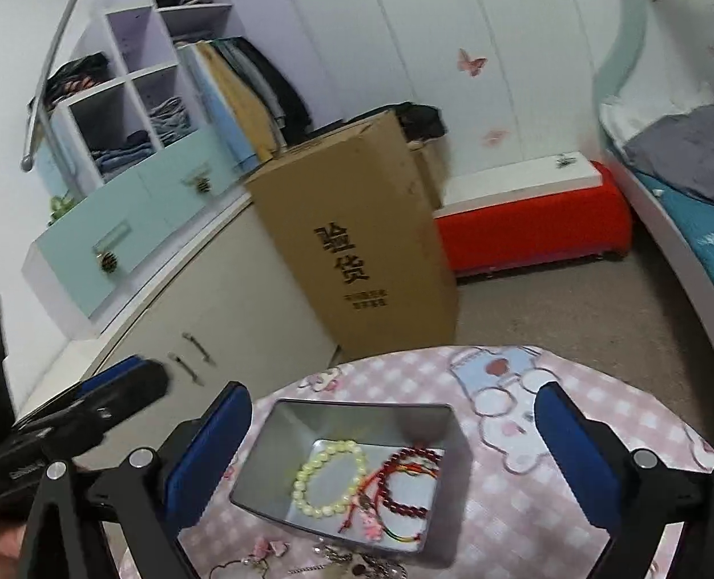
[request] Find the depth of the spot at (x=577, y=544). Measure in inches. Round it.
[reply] 5
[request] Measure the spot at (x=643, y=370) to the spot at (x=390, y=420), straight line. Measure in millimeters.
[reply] 1022
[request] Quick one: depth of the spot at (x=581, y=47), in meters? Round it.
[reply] 0.95
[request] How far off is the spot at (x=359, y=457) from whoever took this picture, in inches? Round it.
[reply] 10
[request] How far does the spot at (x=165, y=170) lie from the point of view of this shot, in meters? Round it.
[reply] 0.90
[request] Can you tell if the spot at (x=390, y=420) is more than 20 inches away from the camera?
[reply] no
